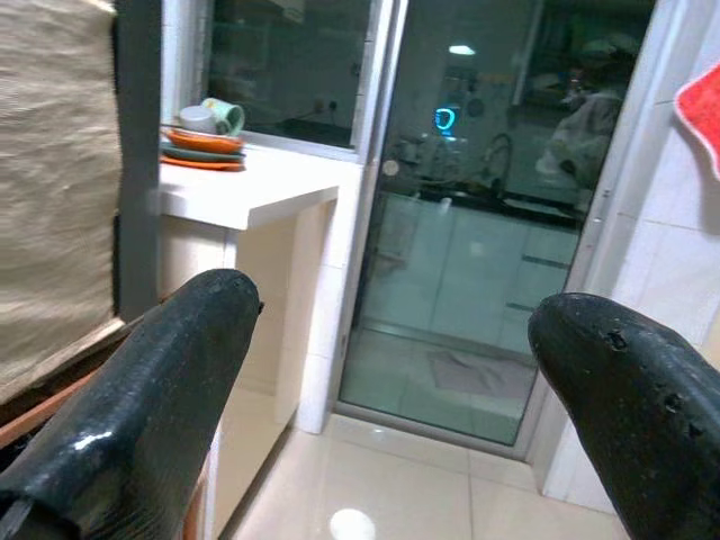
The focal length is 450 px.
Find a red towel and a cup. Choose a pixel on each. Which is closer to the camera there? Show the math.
Red towel: at (699, 98), depth ≈ 88.1 cm
Cup: at (228, 115), depth ≈ 97.0 cm
Depths: 88.1 < 97.0
Answer: red towel
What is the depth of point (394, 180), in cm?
122.0
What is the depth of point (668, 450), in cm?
6.3
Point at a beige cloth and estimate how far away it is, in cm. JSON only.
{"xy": [59, 115], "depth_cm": 38.1}
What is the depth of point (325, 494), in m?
1.115
